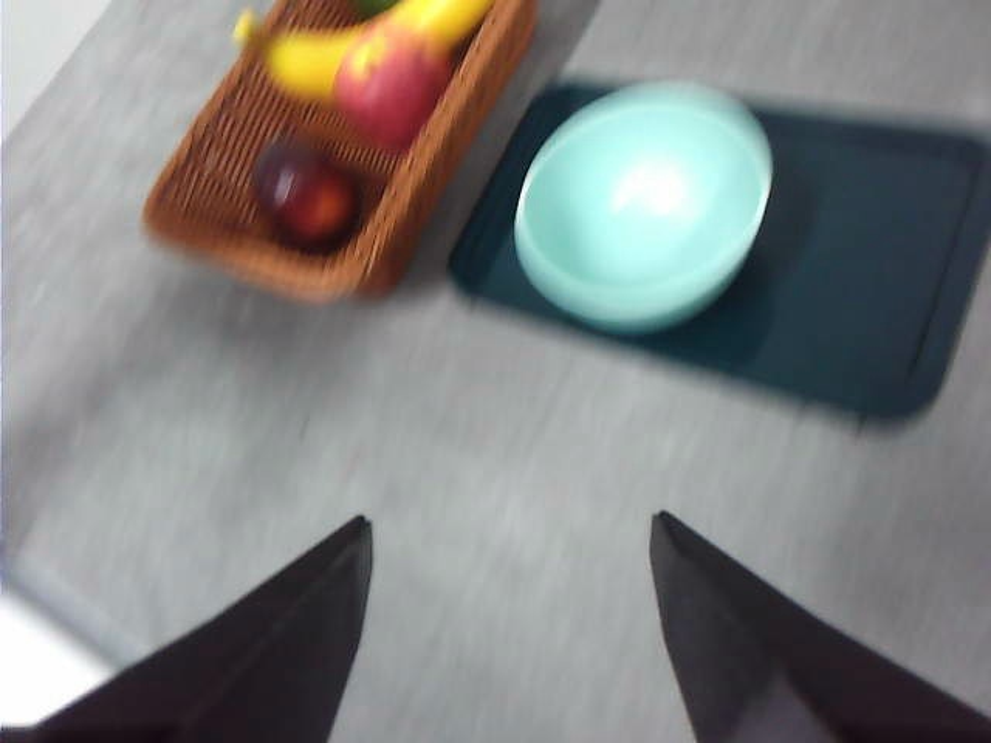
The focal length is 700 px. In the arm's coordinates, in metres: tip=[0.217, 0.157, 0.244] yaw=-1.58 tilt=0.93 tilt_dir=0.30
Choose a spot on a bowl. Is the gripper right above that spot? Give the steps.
Bowl: at (644, 202)
Going straight down, the gripper lands at: (697, 665)
Gap right in the picture ≈ 0.005 m, ignoring height (the point only appears left of the landing spot because of the viewpoint)
Gap up in the picture ≈ 0.236 m
Picture right, in the arm's axes = (cos(yaw), sin(yaw)) = (cos(-1.58), sin(-1.58)) = (-0.009, -1.000)
Picture up, in the arm's axes = (-sin(yaw), cos(yaw)) = (1.000, -0.009)
Move = gap right × picture right + gap up × picture up = 0.005 × (-0.009, -1.000) + 0.236 × (1.000, -0.009) = (0.236, -0.007) m
Goal = tip + move = (0.217, 0.157) + (0.236, -0.007) = (0.453, 0.150) m
Length of the move = √(0.236² + (-0.007)²) = 0.236 m
Lined up (within 0.02 m)? 0.236 ≥ 0.02, so no
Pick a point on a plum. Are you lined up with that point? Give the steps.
Plum: at (308, 195)
Going straight down, the gripper lands at: (697, 665)
Gap right in the picture ≈ -0.185 m
Gap up in the picture ≈ 0.258 m
Picture right, in the arm's axes = (cos(yaw), sin(yaw)) = (cos(-1.58), sin(-1.58)) = (-0.009, -1.000)
Picture up, in the arm's axes = (-sin(yaw), cos(yaw)) = (1.000, -0.009)
Move = gap right × picture right + gap up × picture up = -0.185 × (-0.009, -1.000) + 0.258 × (1.000, -0.009) = (0.260, 0.183) m
Goal = tip + move = (0.217, 0.157) + (0.260, 0.183) = (0.477, 0.340) m
Length of the move = √(0.260² + 0.183²) = 0.318 m
Lined up (within 0.02 m)? 0.318 ≥ 0.02, so no
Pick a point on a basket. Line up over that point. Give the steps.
Basket: at (387, 202)
Going straight down, the gripper lands at: (697, 665)
Gap right in the picture ≈ -0.127 m
Gap up in the picture ≈ 0.233 m
Picture right, in the arm's axes = (cos(yaw), sin(yaw)) = (cos(-1.58), sin(-1.58)) = (-0.009, -1.000)
Picture up, in the arm's axes = (-sin(yaw), cos(yaw)) = (1.000, -0.009)
Move = gap right × picture right + gap up × picture up = -0.127 × (-0.009, -1.000) + 0.233 × (1.000, -0.009) = (0.234, 0.125) m
Goal = tip + move = (0.217, 0.157) + (0.234, 0.125) = (0.451, 0.282) m
Length of the move = √(0.234² + 0.125²) = 0.265 m
Lined up before the move (within 0.02 m)? 0.265 ≥ 0.02, so no
